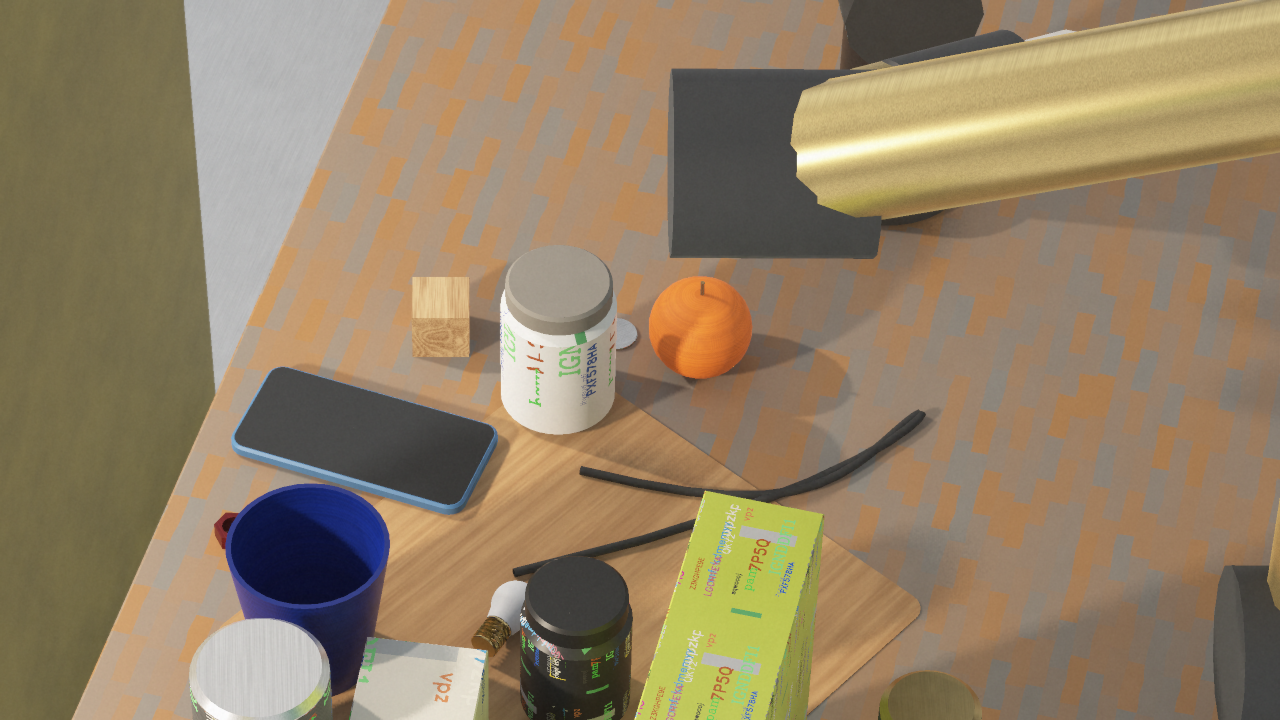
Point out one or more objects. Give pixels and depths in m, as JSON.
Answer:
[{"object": "cup", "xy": [313, 567], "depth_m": 2.236}, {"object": "jar", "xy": [575, 642], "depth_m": 2.141}]

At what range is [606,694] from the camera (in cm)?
217.8

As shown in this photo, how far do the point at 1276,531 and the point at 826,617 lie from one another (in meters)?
0.351

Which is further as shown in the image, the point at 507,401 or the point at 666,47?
the point at 666,47

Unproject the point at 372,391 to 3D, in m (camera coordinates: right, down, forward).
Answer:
(-0.159, 0.019, 2.368)

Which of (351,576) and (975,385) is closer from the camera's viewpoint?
(351,576)

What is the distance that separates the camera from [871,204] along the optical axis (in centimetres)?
194.0

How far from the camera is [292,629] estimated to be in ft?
6.933

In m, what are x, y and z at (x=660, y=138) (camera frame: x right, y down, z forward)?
(0.013, -0.141, 2.534)

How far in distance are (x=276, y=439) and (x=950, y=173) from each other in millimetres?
579

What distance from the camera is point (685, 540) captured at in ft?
7.563

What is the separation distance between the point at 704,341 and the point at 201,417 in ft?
3.415

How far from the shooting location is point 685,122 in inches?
76.52

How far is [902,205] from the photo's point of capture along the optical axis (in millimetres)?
1936

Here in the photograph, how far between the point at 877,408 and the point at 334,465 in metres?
0.326

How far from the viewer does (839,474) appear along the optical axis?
7.665 ft

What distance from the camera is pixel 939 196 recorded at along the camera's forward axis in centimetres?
192.4

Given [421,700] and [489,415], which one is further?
[489,415]
